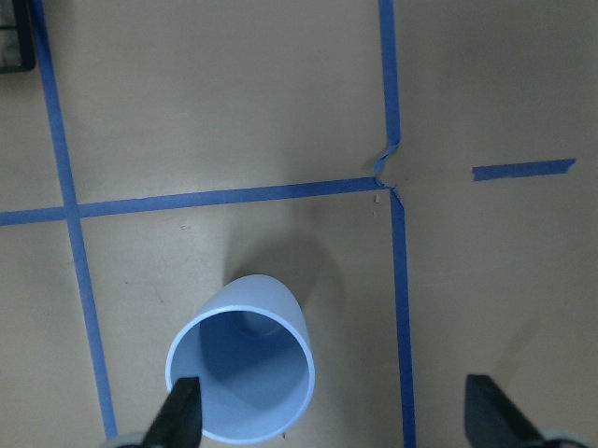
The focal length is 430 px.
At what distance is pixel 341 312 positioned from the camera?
333 mm

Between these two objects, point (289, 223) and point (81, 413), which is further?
point (81, 413)

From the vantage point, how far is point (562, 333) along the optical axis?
335 mm

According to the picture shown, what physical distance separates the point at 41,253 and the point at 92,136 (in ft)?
0.322

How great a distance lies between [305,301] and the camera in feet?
1.089

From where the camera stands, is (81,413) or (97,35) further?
(81,413)

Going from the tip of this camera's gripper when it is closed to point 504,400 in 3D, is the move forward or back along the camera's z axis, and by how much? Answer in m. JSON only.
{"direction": "back", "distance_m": 0.035}

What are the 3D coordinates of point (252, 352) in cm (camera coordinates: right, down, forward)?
(-3.7, 9.6, 32.0)

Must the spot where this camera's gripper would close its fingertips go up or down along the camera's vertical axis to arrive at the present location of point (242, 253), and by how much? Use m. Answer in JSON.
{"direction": "up", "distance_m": 0.036}

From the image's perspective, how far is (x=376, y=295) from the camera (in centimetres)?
33.1

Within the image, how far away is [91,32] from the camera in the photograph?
0.984 feet

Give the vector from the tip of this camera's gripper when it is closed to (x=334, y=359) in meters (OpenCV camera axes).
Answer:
(0.013, 0.049, 0.179)

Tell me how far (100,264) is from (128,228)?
37mm

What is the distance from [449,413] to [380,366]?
7.0 cm

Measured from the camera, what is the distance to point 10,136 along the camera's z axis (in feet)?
1.022

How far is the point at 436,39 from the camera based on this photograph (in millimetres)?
300

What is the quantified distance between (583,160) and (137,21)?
1.090ft

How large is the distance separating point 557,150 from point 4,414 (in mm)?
477

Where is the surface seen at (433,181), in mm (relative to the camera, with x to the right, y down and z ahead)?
(95, -31, 316)

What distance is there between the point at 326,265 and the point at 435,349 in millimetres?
109

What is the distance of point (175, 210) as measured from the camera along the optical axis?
32.1cm

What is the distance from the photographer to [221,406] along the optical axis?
0.260 meters

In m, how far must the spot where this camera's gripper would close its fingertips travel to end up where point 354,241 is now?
0.172

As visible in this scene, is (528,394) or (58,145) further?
(528,394)

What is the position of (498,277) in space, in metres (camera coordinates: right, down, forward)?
(0.148, 0.041, 0.328)
